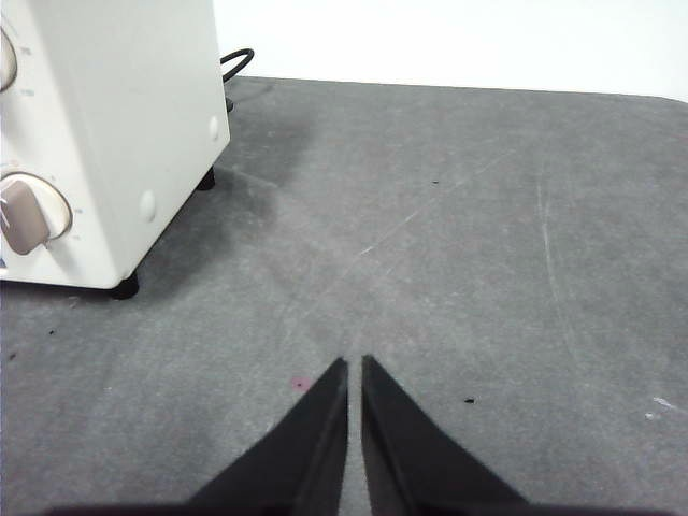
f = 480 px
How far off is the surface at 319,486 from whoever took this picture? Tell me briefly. Around 77 millimeters.
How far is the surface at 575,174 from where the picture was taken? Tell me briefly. Roughly 468 millimeters from the viewpoint.
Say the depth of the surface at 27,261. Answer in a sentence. It's about 263 millimeters away.
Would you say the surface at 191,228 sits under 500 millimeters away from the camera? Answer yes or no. Yes.
